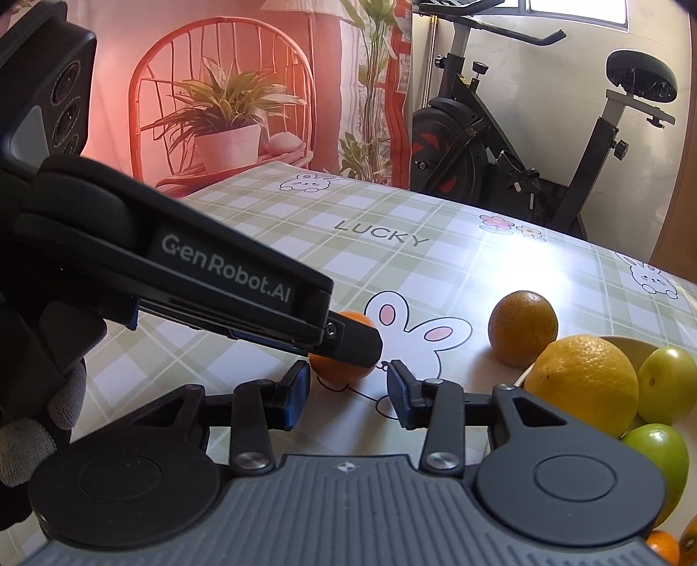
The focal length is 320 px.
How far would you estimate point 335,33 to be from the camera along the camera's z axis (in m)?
0.603

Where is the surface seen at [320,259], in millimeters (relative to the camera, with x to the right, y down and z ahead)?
(-19, -22, 270)

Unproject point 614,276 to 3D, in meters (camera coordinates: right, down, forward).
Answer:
(0.266, -0.010, 0.238)

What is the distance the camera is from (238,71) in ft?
1.693

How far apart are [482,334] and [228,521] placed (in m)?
0.187

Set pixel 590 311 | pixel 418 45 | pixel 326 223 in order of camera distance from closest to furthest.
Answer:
1. pixel 590 311
2. pixel 326 223
3. pixel 418 45

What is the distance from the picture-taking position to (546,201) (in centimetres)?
80.7

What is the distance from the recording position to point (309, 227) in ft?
1.041

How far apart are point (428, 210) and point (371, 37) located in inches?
27.75

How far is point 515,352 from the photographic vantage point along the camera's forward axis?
0.159 m

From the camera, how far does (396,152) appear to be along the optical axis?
1.038 metres

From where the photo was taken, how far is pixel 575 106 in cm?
78.7

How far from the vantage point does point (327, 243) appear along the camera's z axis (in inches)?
11.49

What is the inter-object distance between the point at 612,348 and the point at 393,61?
3.410ft

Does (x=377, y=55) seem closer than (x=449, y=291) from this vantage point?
No

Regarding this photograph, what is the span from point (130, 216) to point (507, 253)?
292mm

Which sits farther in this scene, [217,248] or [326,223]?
[326,223]

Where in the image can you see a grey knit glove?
(26, 440)
